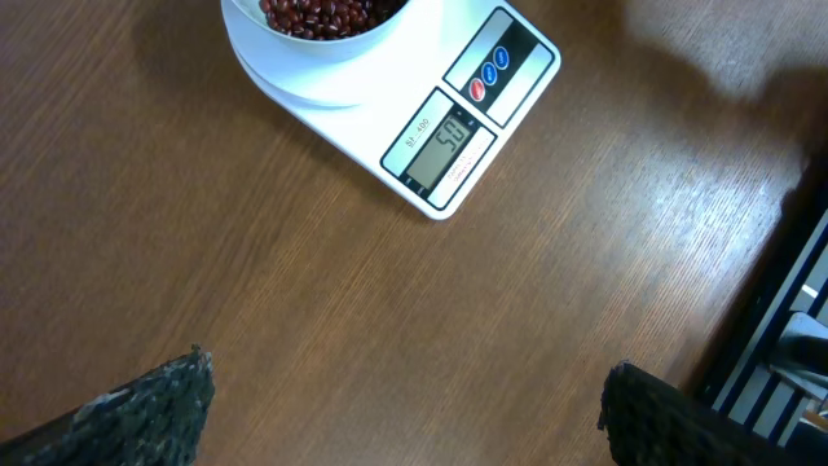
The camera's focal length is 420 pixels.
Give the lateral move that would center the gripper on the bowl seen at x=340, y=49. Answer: left by 4.2 centimeters
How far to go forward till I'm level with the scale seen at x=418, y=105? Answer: ~22.6 centimeters
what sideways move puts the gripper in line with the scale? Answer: right by 0.3 centimeters
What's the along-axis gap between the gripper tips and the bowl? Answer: ~19.2 centimeters
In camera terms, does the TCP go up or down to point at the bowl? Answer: up
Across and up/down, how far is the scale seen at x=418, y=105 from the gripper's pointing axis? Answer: right by 0.3 centimeters / up by 2.4 centimeters
